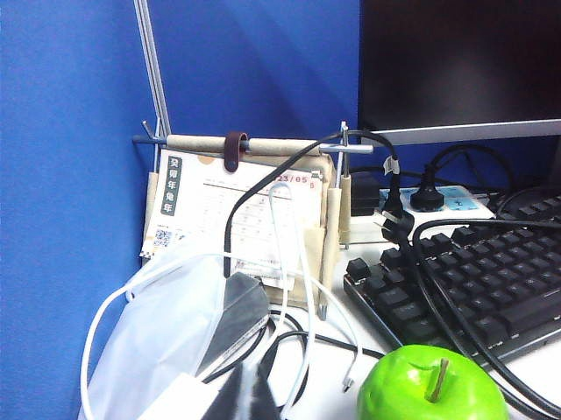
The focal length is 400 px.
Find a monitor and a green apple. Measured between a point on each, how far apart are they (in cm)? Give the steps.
Monitor: at (454, 69), depth ≈ 37.6 cm
Green apple: at (419, 382), depth ≈ 21.6 cm
Gap across the image ≈ 24.2 cm
Depth gap = 37.6 − 21.6 = 16.0 cm
Straight-line distance = √(gap across the image² + depth gap²) = √(24.2² + 16.0²) = 29.0 cm
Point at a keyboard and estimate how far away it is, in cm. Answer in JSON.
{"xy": [500, 275], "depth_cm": 34.6}
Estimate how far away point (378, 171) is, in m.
0.524
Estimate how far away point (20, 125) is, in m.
0.230
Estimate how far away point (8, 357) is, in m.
0.205
